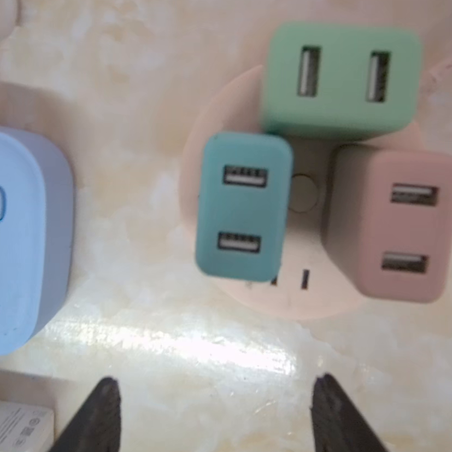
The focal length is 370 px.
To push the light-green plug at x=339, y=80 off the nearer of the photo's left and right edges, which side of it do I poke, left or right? Left
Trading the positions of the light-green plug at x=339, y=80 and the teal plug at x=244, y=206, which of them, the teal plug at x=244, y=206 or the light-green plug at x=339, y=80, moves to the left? The light-green plug
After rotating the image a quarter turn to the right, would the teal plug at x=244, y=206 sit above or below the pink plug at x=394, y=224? Above
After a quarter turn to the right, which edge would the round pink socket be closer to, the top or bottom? Bottom
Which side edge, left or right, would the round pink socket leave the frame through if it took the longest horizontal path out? Left
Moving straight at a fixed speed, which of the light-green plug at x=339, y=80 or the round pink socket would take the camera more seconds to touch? The round pink socket
